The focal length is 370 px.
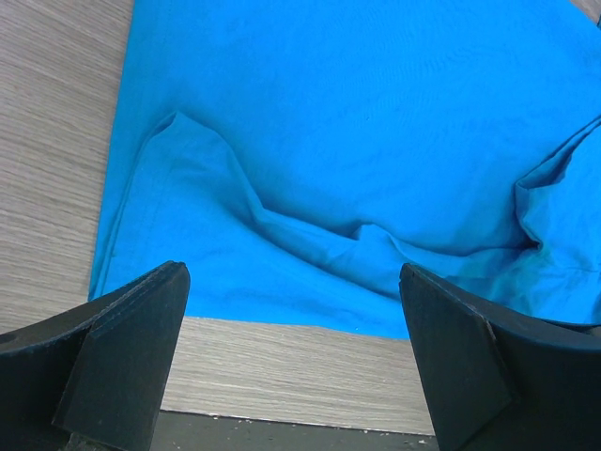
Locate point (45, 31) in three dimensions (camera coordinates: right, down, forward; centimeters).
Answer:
(-13.7, -10.5, 19.5)

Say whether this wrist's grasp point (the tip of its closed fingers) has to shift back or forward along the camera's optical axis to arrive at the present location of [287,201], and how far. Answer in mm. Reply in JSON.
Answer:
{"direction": "forward", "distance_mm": 124}

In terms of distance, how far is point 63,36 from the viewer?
198mm

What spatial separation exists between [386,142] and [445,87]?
67 mm

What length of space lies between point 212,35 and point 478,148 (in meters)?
0.24

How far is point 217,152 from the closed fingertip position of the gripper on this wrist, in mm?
127

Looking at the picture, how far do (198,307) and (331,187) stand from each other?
0.13 metres

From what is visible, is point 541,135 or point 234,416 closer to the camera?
point 234,416

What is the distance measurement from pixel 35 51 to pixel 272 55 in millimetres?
133

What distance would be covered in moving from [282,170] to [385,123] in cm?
9.1

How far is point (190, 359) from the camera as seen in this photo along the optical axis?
28.0 cm

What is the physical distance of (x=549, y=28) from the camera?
12.61 inches

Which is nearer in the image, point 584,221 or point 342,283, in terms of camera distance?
point 342,283

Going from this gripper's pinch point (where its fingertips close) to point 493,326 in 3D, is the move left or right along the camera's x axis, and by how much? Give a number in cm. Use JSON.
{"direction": "right", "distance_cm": 4.7}

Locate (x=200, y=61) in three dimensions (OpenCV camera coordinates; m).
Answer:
(-0.062, -0.102, 0.225)

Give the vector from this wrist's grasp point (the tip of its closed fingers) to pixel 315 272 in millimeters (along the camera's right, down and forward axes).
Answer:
(15, 17, 144)

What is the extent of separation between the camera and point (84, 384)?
7.8 centimetres

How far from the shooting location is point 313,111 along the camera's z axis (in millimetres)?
261

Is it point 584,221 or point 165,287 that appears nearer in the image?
point 165,287

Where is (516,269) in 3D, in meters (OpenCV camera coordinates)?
(0.221, 0.043, 0.374)

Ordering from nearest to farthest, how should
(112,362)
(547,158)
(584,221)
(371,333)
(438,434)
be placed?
1. (112,362)
2. (438,434)
3. (371,333)
4. (547,158)
5. (584,221)

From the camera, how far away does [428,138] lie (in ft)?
1.00

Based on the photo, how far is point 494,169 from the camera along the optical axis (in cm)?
34.1

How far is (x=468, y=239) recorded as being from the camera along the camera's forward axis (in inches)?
13.86

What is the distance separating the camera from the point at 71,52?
0.661ft

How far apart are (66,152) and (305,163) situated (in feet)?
0.50

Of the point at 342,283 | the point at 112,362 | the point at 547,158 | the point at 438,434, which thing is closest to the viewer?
the point at 112,362
